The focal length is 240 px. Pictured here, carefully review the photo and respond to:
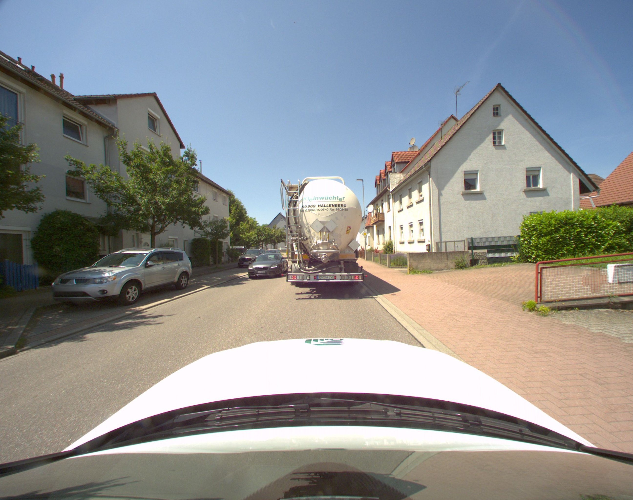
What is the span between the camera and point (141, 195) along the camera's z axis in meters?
10.3

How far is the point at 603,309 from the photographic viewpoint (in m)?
4.54

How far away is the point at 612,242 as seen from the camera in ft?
32.9

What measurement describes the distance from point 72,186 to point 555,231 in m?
22.3

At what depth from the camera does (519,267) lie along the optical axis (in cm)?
1035

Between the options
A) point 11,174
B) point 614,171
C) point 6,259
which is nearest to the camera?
point 11,174

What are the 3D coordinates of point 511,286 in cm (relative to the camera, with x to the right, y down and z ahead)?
(564, 111, 702)

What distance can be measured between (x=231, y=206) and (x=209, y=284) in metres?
39.7

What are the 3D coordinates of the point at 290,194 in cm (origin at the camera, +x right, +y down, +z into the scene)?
(-100, -177, 782)

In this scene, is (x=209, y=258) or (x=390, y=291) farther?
(x=209, y=258)

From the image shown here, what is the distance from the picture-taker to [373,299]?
22.7 feet

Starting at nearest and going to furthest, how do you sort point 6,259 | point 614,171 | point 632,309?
point 632,309, point 6,259, point 614,171

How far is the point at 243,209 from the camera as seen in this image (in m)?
53.7

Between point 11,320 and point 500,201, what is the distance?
21.5 m

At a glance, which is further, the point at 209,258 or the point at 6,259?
the point at 209,258

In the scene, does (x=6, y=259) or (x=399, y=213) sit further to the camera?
(x=399, y=213)

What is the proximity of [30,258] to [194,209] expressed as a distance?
20.9 feet

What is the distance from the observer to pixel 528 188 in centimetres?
1511

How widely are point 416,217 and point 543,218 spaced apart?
8.26 m

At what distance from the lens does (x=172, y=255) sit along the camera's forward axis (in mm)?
9471

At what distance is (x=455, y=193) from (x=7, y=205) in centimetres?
1879

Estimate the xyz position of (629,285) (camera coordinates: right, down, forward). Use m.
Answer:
(7.63, 0.90, 5.85)

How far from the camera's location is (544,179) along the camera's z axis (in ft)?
49.5
